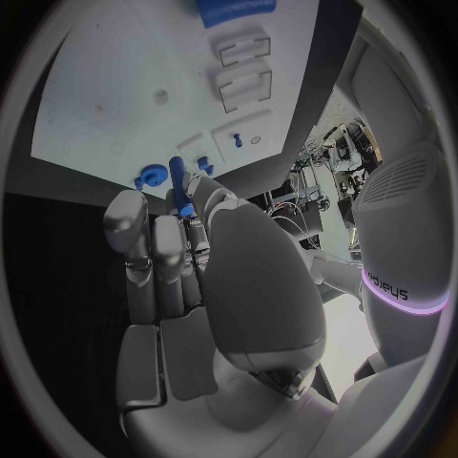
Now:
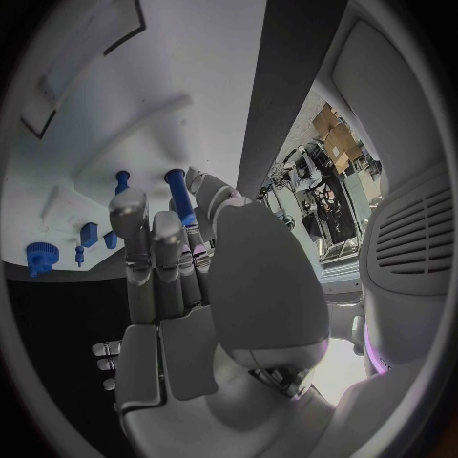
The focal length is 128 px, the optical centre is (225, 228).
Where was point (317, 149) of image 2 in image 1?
[359, 131]
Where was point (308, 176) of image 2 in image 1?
[348, 158]
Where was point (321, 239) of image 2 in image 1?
[354, 226]
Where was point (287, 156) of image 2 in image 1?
[328, 133]
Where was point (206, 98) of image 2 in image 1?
[276, 109]
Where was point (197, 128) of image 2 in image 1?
[270, 120]
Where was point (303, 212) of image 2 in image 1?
[340, 194]
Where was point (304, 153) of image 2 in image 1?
[346, 132]
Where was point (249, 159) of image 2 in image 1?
[291, 135]
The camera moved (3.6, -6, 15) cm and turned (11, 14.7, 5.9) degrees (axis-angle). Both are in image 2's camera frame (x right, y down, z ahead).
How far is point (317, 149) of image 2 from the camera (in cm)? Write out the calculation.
Match in image 1: (359, 131)
Lens distortion: too large to triangulate
Depth by eye ≈ 201.0 cm
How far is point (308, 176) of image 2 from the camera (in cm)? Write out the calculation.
Match in image 1: (348, 158)
Lens distortion: too large to triangulate
Depth by eye ≈ 219.6 cm
